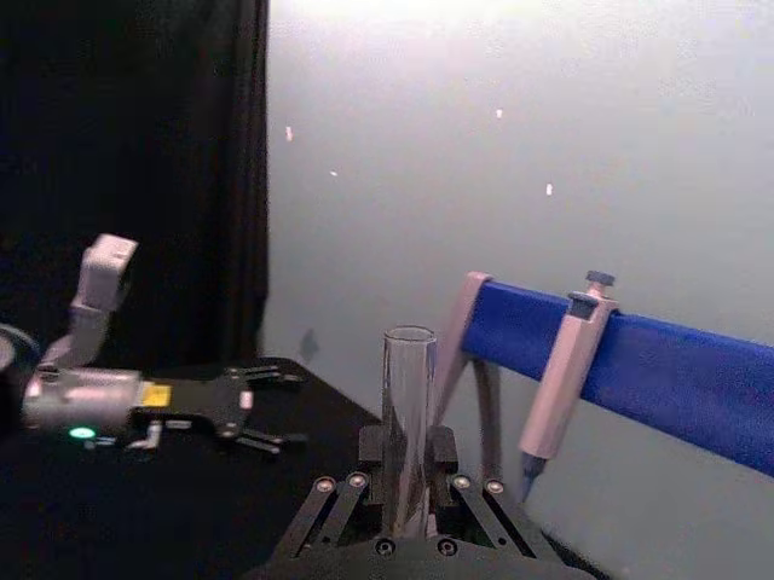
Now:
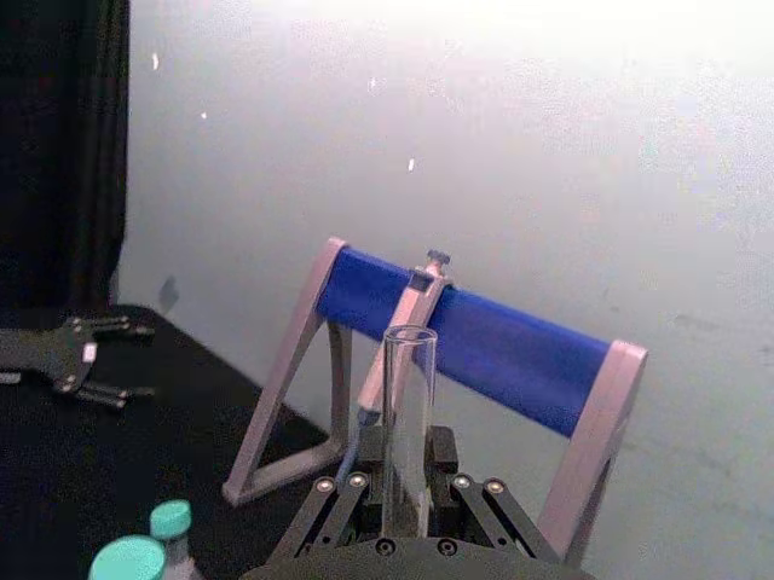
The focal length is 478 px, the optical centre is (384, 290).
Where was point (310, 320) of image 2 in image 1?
[455, 360]
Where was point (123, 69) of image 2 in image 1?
[263, 145]
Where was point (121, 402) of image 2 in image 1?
[276, 449]
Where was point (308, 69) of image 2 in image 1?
[431, 113]
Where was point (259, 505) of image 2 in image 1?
hidden
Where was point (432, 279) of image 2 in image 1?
[596, 304]
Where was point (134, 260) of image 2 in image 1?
[278, 315]
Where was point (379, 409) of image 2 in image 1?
[543, 453]
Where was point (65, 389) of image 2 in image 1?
[227, 435]
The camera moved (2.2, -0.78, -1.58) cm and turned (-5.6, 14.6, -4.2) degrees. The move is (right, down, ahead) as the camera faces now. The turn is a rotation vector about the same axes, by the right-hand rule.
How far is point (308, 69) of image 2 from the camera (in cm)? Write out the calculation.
Match in image 1: (431, 113)
Lens distortion: small
With the camera's turn undone = (431, 113) rotated by (5.6, -14.6, 4.2) degrees = (323, 56)
Disparity in x = 323 − 308 = 15 px
Pixels from centre = 323 − 384 = -61 px
Depth = (focal length × move right − pixels from centre × move ahead) ÷ disparity = (478 × 2.2 − (-61) × (-1.58)) ÷ 15 = (1051.6 − 96.38) ÷ 15 = 955.22 ÷ 15 = 63.7 cm
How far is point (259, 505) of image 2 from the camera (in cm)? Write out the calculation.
Match in image 1: hidden, so can't triangulate
Estimated depth ≈ 48.3 cm
